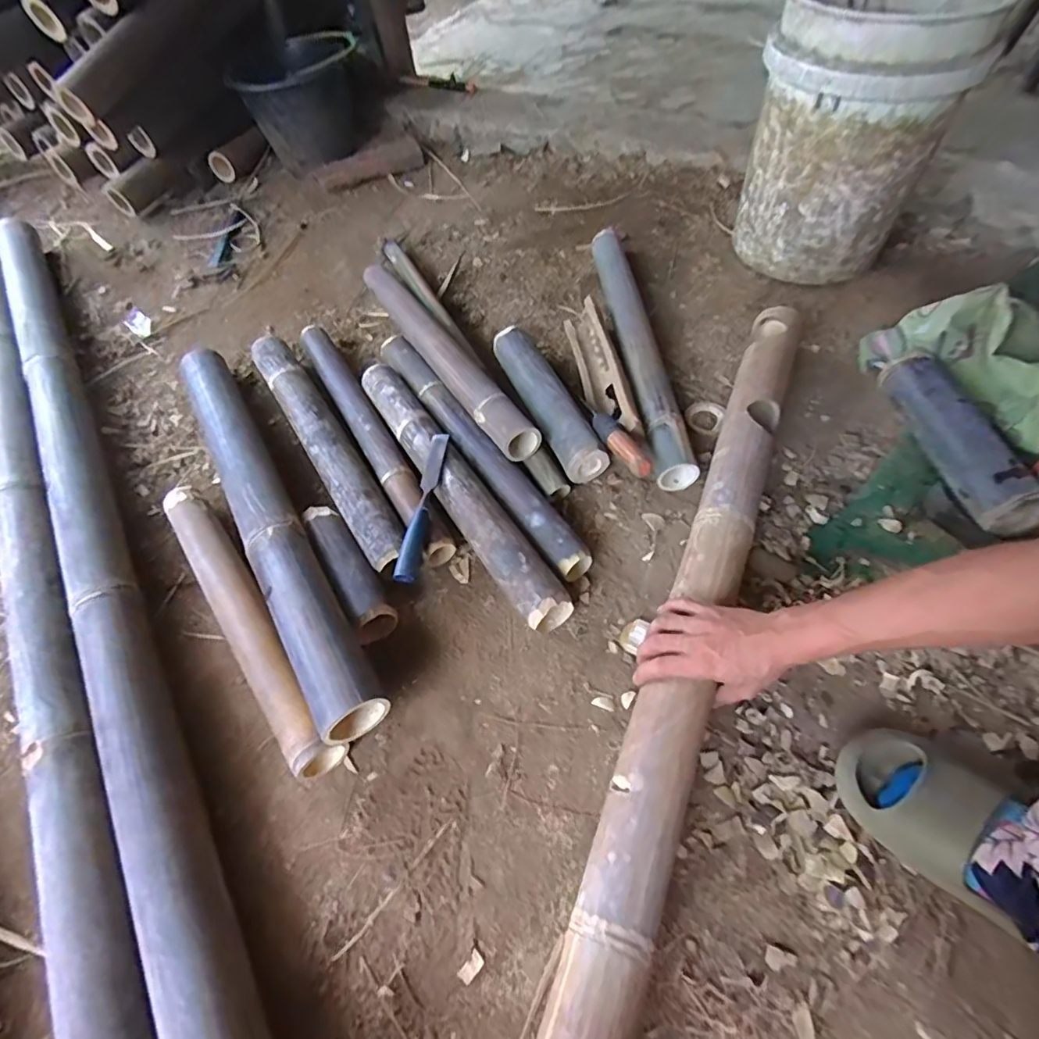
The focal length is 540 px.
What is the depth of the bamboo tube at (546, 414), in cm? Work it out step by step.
Opposite edges: (504, 328), (596, 479)
Actual size ≈ 27.8 cm
Apparent size = √((596 − 504)² + (479 − 328)²) = 177 px
Distance from the camera = focal length × actual size ÷ apparent size = 540 × 27.8 ÷ 177 = 84.8 cm
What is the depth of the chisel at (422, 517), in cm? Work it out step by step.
Opposite edges: (446, 434), (403, 583)
Actual size ≈ 21.3 cm
Apparent size = √((446 − 403)² + (583 − 434)²) = 155 px
Distance from the camera = focal length × actual size ÷ apparent size = 540 × 21.3 ÷ 155 = 74.2 cm
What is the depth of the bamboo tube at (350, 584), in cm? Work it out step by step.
Opposite edges: (318, 506), (383, 638)
Actual size ≈ 19.5 cm
Apparent size = √((383 − 318)² + (638 − 506)²) = 147 px
Distance from the camera = focal length × actual size ÷ apparent size = 540 × 19.5 ÷ 147 = 71.6 cm
